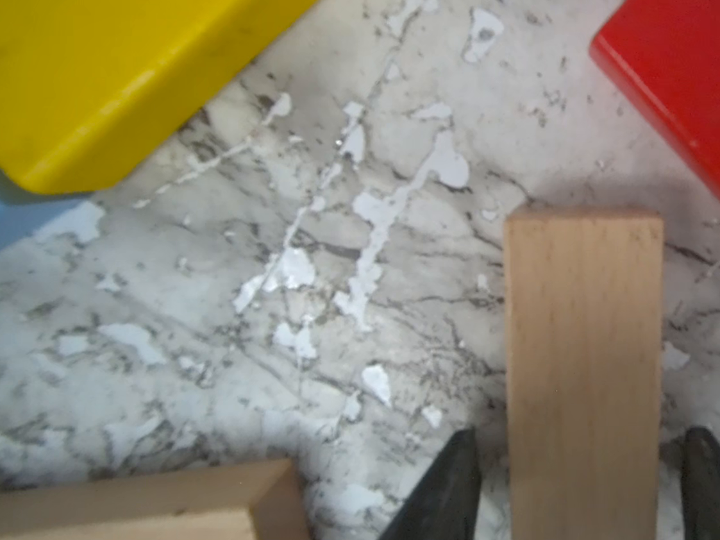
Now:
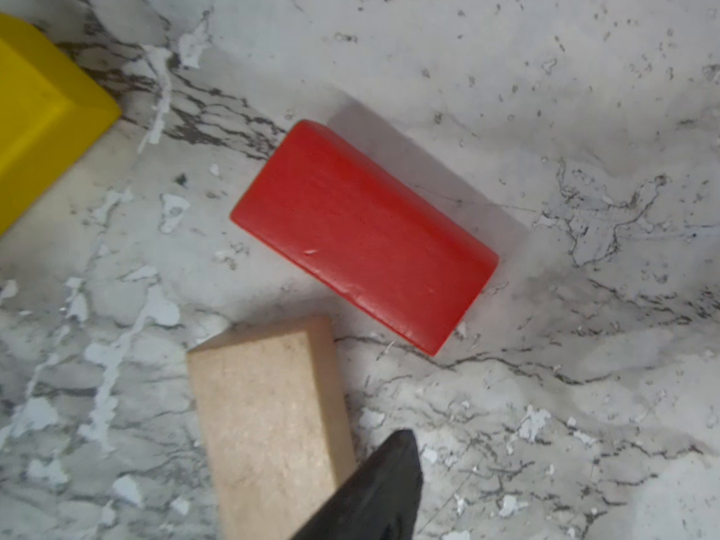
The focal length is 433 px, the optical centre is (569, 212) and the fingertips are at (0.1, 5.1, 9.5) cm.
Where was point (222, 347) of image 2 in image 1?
[551, 221]
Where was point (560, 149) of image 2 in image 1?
out of view
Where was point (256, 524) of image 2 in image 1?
[551, 462]
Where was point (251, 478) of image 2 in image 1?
[555, 404]
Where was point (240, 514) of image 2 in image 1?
[535, 447]
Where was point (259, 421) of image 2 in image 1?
[581, 332]
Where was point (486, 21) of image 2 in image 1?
out of view
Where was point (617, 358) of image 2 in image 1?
out of view
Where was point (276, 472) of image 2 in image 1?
[588, 404]
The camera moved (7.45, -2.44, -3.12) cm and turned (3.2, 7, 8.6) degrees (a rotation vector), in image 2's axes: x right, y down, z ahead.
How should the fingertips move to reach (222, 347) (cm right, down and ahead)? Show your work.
Same point in image 1: (551, 221)
Lens distortion: small
Without the rotation = (551, 221) rotated by (-3.2, -7, -8.6) degrees = (501, 252)
Disparity in x = 501 - 222 = 279 px
Pixels from centre = 501 - 569 = -68 px
Depth = (focal length * move right - pixels from centre * move ahead) / disparity = (433 * 7.45 - (-68) * (-3.12)) / 279 = (3225.85 - 212.16) / 279 = 3013.69 / 279 = 10.8 cm
Right of the camera ~ -8.7 cm
Down from the camera ~ 3.2 cm
Offset = (right, down, depth) - fingertips = (-8.7, 3.2, 10.8) - (0.1, 5.1, 9.5) = (-8.8, -1.9, 1.3) cm
If I closed now, would that point be between the fingertips? no
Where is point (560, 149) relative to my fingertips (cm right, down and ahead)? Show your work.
Same point in image 1: out of view, so can't triangulate
Estimated depth ~ 13.1 cm
Right of the camera = (x - centre x) * depth / focal length = (560 - 569) * 13.1 / 433 = -0.3 cm
Down from the camera = (y - centre y) * depth / focal length = (149 - 212) * 13.1 / 433 = -1.9 cm
Offset = (right, down, depth) - fingertips = (-0.3, -1.9, 13.1) - (0.1, 5.1, 9.5) = (-0.4, -7.0, 3.6) cm
If I closed now, would that point be between the fingertips? no
